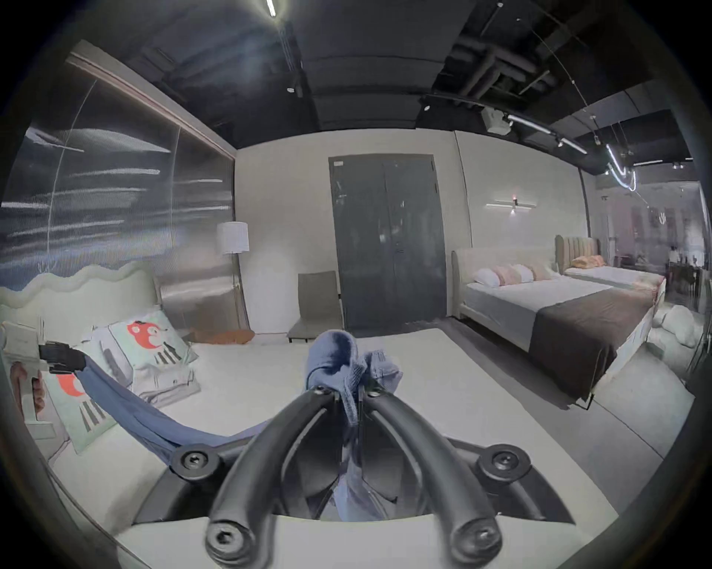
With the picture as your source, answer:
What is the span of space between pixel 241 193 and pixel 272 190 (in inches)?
19.09

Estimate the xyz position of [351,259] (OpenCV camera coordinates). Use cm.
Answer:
(-5.6, -33.6, 265.3)

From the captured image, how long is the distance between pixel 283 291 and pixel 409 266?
66.41 inches

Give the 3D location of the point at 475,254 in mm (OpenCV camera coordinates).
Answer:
(1589, -416, 2492)

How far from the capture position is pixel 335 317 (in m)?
1.853

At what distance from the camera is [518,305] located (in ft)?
4.755

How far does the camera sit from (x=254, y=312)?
8.781 feet

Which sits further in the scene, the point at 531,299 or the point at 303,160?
the point at 303,160

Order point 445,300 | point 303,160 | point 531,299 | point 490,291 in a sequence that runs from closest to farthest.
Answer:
point 531,299
point 490,291
point 303,160
point 445,300

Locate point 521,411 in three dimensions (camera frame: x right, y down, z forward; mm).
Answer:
(499, 380, 431)

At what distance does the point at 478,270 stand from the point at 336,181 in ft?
7.110

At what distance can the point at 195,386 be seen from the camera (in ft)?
2.187

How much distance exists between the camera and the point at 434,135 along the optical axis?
95.08 inches

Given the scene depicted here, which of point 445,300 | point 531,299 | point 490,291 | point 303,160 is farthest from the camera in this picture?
point 445,300

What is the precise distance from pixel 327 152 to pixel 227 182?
1.417 m

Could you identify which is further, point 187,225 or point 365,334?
point 365,334

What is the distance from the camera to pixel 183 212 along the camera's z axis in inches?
59.65

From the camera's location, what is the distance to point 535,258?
7.989 ft

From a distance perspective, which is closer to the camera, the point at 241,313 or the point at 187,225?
the point at 187,225

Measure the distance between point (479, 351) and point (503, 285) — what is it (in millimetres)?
907

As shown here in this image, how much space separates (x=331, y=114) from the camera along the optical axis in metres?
2.051

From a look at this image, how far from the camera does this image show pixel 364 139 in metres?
2.417

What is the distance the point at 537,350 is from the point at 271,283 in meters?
2.935
